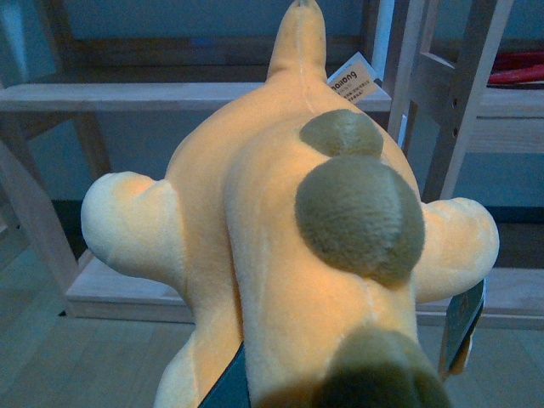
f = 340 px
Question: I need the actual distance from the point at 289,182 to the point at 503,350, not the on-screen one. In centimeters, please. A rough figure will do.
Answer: 80

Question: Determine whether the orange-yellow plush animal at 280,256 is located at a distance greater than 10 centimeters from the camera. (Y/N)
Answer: N

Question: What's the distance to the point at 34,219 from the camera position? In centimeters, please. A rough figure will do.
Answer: 67

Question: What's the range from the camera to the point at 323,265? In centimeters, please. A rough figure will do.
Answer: 6

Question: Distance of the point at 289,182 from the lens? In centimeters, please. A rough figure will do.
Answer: 6

